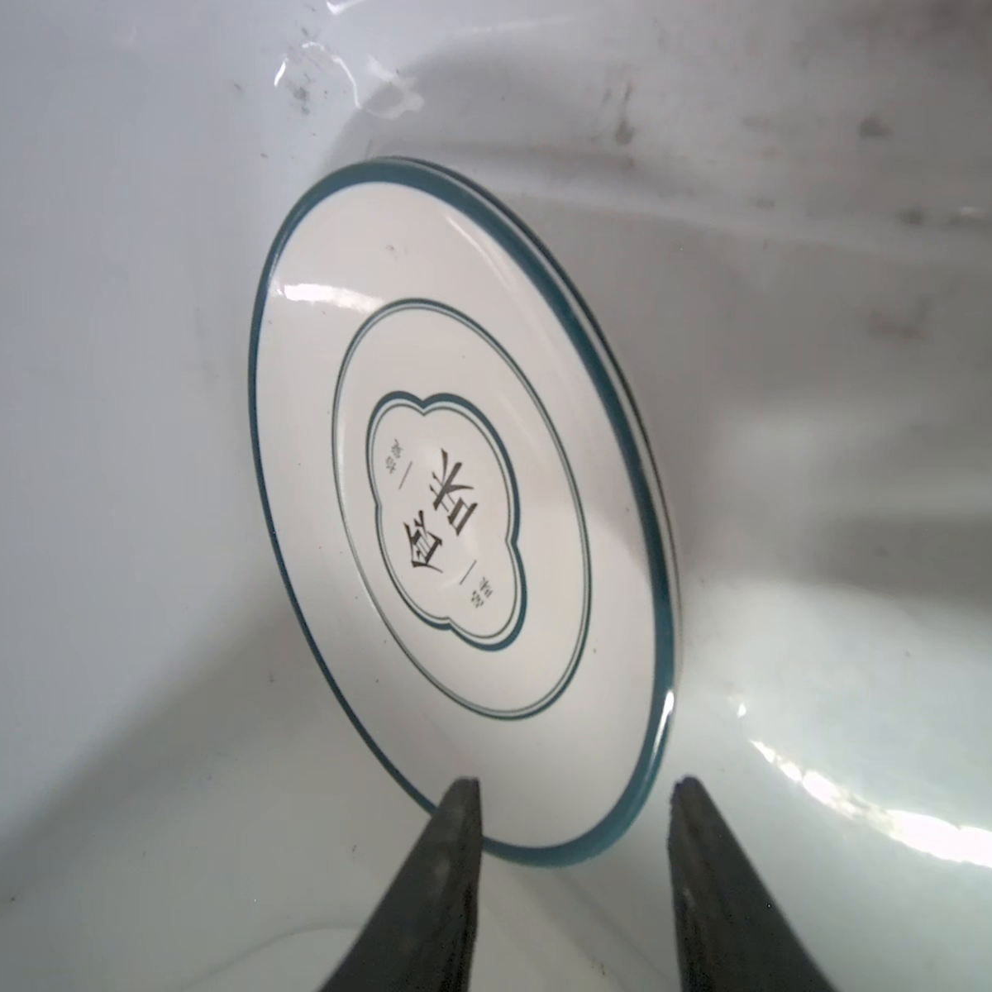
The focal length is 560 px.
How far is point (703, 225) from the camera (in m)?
0.10
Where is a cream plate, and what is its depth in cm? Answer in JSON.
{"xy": [465, 514], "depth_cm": 14.8}
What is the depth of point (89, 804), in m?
0.21
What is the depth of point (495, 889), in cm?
20.7
